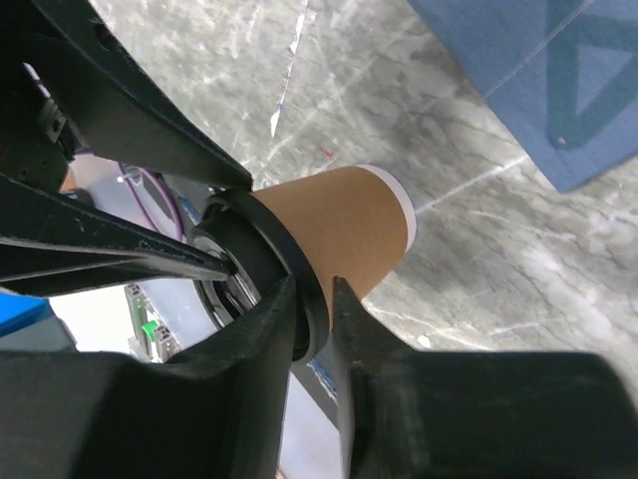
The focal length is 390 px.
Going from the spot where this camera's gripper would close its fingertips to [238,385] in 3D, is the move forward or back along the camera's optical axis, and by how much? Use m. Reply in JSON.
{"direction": "back", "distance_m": 0.071}

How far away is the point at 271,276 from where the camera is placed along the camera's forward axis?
153 mm

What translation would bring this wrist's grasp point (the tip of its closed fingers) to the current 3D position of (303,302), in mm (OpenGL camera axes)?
(-4, -7, -4)

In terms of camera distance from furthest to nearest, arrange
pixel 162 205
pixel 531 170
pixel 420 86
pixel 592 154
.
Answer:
pixel 162 205, pixel 420 86, pixel 531 170, pixel 592 154

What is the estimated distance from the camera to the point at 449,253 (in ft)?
0.69

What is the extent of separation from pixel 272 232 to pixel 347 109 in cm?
10.2

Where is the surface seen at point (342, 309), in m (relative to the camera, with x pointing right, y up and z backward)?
(0.005, -0.020, -0.110)

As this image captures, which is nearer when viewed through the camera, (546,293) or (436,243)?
(546,293)

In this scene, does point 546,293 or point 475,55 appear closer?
point 475,55

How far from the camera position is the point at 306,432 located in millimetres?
466

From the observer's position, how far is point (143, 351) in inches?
39.41

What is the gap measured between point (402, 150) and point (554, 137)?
75 millimetres

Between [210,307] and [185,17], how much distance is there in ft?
0.76

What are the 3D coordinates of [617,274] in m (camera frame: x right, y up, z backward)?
(0.116, -0.015, -0.155)

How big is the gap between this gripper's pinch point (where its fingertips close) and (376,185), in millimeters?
77

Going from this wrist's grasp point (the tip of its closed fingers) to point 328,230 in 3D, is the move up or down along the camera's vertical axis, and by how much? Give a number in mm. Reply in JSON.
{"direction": "up", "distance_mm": 22}

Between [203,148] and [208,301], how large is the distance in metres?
0.08

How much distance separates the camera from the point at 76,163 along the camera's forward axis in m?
0.78

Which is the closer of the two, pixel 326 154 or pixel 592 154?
pixel 592 154

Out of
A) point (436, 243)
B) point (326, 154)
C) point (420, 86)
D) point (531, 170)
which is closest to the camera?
point (531, 170)

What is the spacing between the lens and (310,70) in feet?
0.75

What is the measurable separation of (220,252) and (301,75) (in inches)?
5.11

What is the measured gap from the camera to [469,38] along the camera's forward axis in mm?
155

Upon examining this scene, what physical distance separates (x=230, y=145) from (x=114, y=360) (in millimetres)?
305

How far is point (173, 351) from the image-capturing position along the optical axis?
824 mm

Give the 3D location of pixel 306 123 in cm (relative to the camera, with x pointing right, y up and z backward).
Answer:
(-1.3, 7.2, -24.9)

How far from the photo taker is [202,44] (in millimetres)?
296
